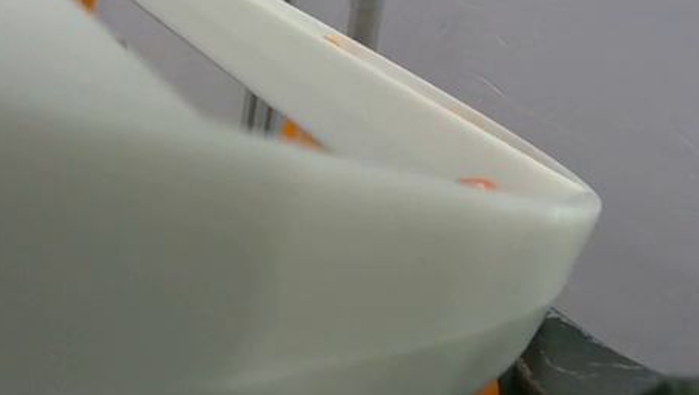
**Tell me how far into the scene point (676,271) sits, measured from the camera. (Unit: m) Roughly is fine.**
0.57 meters

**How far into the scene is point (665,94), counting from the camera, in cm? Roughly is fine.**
53 centimeters

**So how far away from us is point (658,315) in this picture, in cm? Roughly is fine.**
59 centimeters

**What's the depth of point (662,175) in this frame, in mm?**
548 millimeters

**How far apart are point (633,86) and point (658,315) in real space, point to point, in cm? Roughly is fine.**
21 centimeters

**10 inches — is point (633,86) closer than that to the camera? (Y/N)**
N

